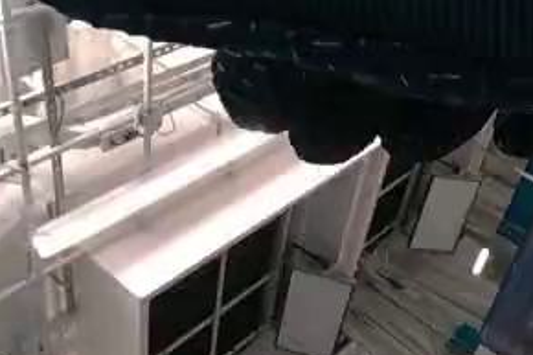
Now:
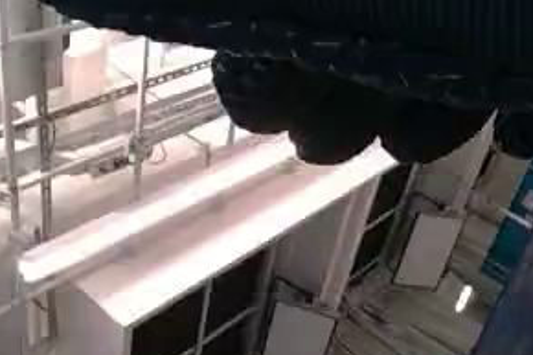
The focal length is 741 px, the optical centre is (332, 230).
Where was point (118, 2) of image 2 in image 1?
on the gripper
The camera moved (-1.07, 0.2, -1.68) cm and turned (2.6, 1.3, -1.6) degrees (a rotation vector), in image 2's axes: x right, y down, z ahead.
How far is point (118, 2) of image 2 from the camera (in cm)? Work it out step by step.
Match in image 1: it moves with the camera, so can't triangulate
Estimated depth ≈ 8.1 cm
